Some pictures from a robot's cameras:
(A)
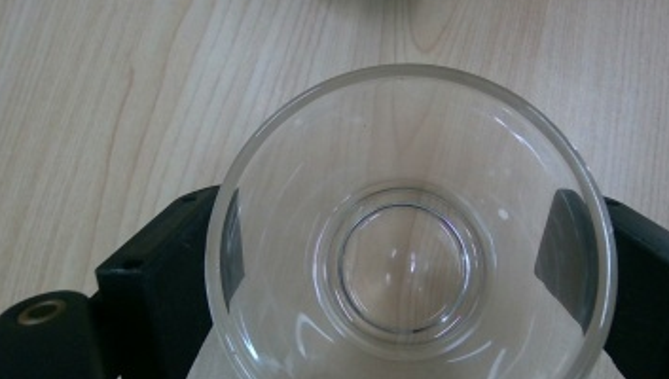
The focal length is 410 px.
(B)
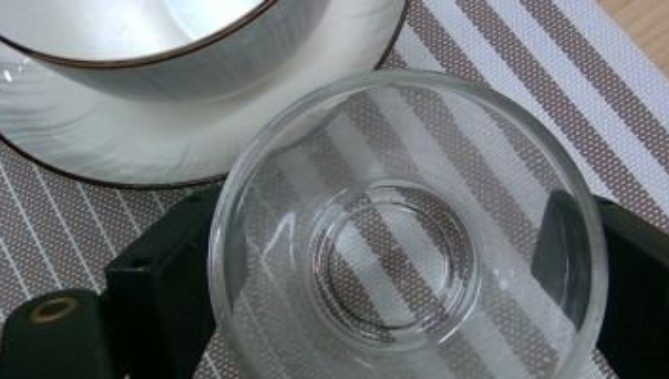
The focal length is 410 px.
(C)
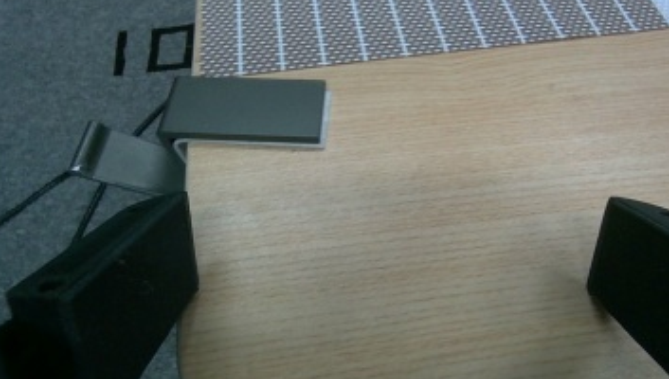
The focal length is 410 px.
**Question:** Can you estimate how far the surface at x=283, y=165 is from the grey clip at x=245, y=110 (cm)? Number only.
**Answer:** 2.0

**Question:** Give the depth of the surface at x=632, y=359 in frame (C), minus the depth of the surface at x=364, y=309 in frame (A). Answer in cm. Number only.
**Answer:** -5.8

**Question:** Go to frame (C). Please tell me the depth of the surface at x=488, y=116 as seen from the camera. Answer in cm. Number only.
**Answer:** 11.7

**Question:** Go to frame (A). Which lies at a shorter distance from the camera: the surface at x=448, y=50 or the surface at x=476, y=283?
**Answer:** surface at x=476, y=283

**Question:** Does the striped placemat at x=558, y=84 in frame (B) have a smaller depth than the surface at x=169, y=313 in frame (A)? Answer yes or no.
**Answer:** No

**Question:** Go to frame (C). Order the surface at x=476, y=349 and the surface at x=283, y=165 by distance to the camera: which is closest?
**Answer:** surface at x=476, y=349

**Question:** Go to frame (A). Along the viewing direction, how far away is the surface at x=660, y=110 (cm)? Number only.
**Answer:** 15.1

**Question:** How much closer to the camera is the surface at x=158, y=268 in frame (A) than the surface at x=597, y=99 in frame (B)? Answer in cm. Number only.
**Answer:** 9.2

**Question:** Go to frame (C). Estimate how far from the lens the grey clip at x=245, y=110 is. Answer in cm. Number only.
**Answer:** 11.7

